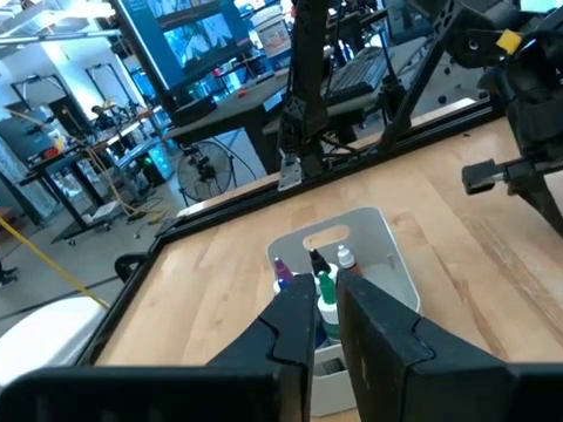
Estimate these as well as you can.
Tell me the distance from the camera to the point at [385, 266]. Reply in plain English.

The estimated depth of the point at [385, 266] from the camera is 0.45 m.

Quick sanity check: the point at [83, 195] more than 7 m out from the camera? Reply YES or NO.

NO.

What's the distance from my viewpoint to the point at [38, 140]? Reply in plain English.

From the lens, the point at [38, 140] is about 4.04 m away.

